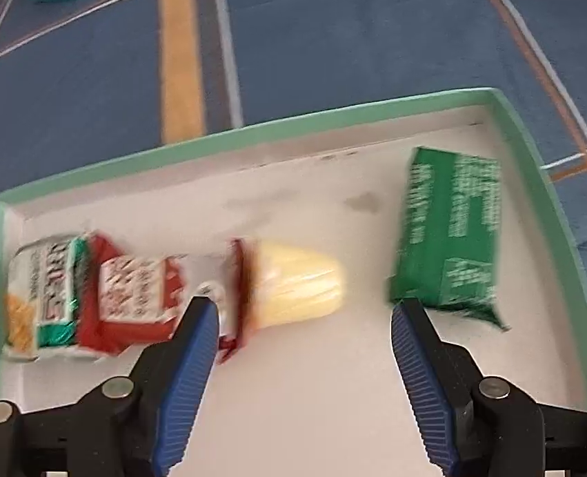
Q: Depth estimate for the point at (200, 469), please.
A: 6.9 inches.
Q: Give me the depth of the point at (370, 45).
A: 9.5 inches.
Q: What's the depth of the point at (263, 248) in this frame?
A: 6.6 inches.
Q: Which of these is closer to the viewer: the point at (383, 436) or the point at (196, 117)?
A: The point at (383, 436).
